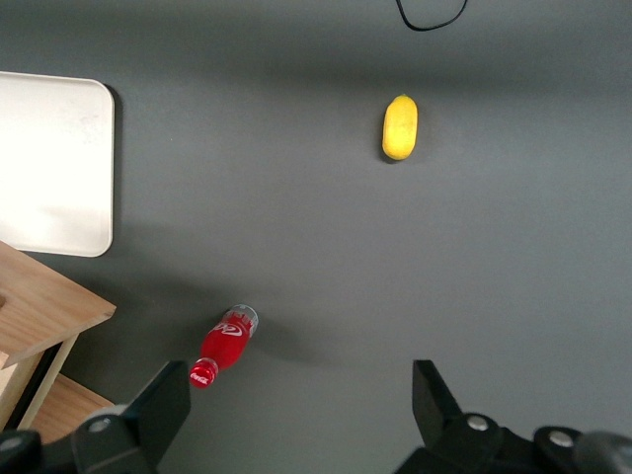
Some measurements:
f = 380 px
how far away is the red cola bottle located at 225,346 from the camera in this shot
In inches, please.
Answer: 19.1 in
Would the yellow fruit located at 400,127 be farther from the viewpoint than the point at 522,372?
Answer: No
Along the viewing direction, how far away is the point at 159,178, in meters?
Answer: 0.588 m
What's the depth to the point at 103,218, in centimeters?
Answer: 59.8 cm
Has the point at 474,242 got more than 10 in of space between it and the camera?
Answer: Yes
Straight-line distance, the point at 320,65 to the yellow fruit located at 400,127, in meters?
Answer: 0.156 m
